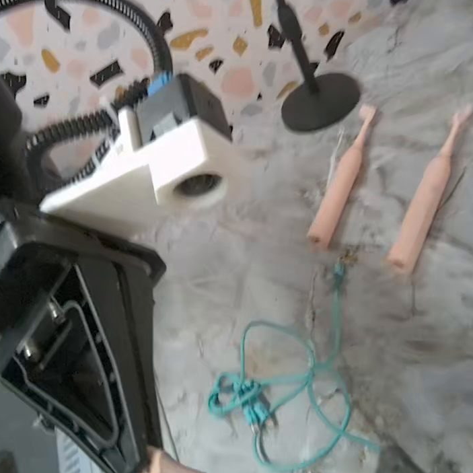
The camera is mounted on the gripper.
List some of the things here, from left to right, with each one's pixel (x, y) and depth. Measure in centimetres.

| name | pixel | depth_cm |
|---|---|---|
| pink electric toothbrush | [321, 230] | 48.7 |
| pink electric toothbrush | [403, 256] | 41.7 |

